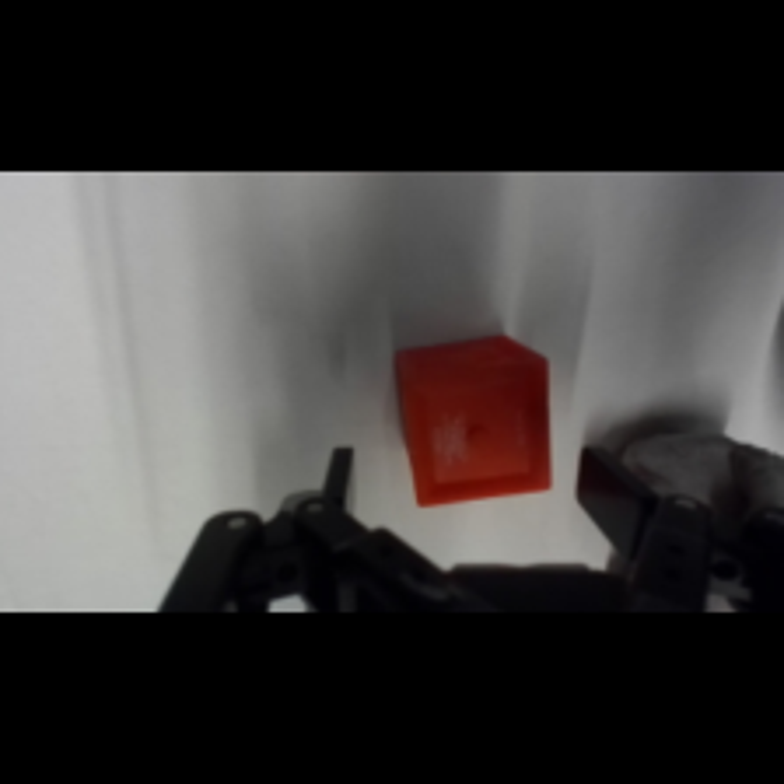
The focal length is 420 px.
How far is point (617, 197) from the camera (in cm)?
18.5
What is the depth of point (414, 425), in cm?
16.0
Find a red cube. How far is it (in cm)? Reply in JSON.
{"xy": [470, 418], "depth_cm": 15.9}
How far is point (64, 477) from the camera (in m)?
0.216
